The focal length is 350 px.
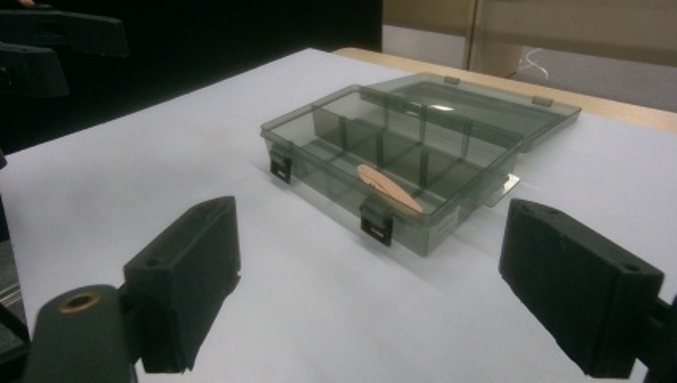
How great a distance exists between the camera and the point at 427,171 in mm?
283

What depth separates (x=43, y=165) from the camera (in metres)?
0.40

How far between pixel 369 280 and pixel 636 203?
0.22 metres

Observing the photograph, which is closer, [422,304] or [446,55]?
[422,304]

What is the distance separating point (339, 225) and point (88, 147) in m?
0.35

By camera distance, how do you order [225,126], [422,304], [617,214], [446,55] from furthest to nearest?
[446,55] → [225,126] → [617,214] → [422,304]

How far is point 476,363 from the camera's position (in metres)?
0.18

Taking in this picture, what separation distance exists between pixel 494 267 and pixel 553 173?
12.9 centimetres

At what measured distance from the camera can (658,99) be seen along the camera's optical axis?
5.240ft

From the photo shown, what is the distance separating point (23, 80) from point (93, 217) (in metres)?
0.17

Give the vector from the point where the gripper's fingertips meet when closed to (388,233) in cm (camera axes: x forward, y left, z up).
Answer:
(12.7, -2.6, -2.3)

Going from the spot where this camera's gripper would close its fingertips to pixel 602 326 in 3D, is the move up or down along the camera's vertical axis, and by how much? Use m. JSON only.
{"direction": "down", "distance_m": 0.019}

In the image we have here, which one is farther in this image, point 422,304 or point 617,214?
point 617,214

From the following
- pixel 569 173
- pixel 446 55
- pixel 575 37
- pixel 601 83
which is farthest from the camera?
pixel 446 55

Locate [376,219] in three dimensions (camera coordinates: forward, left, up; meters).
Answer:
(0.240, -0.026, -0.019)

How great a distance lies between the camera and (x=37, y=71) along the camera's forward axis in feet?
0.58

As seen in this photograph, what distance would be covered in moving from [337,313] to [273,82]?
419mm

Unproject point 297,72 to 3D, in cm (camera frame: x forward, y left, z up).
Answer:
(55.7, 6.4, 19.1)

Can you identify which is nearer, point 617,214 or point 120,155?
point 617,214

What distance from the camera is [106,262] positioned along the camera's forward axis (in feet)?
0.87

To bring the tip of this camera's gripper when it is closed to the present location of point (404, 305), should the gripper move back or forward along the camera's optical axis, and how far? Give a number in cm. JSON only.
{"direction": "forward", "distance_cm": 10.1}

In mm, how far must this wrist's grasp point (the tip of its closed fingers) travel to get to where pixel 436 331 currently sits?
124

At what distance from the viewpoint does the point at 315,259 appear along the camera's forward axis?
250 millimetres

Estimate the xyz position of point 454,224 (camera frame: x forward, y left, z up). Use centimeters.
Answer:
(24.6, -8.3, -2.3)

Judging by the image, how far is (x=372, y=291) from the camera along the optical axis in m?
0.22

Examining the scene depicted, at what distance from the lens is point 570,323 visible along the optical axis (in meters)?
0.07

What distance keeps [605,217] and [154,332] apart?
0.30 m
